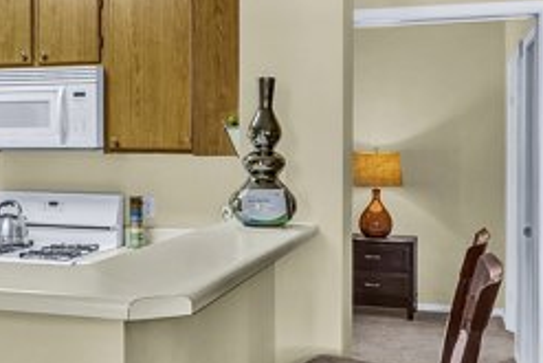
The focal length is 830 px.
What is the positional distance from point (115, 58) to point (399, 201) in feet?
14.2

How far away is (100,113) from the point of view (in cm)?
399

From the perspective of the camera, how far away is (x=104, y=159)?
438cm

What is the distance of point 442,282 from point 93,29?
4.64 meters

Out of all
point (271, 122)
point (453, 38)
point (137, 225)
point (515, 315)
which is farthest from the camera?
point (453, 38)

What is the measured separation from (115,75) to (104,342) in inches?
108

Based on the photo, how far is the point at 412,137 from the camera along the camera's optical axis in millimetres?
7778

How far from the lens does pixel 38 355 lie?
147 cm

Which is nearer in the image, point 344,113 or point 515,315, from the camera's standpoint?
point 344,113

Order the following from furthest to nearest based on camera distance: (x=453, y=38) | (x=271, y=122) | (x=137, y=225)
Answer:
(x=453, y=38) → (x=137, y=225) → (x=271, y=122)

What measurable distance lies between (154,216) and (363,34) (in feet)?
13.3

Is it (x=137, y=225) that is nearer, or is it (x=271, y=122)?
(x=271, y=122)

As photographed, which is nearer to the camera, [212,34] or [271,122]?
[271,122]

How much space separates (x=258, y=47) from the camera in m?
2.73

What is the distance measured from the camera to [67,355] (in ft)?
4.80

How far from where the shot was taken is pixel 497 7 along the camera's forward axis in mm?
3914

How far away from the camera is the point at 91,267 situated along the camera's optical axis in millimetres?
1650

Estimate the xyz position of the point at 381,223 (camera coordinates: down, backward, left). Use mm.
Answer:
(353, -7241, -904)

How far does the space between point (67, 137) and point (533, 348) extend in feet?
8.66

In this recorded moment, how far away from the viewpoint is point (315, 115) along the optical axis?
2.69 meters

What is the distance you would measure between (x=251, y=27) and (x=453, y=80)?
17.2 ft

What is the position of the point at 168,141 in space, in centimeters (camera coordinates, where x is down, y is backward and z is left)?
(-19, -398, 50)

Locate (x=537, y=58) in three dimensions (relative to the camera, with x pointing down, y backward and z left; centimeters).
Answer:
(-56, -402, -119)
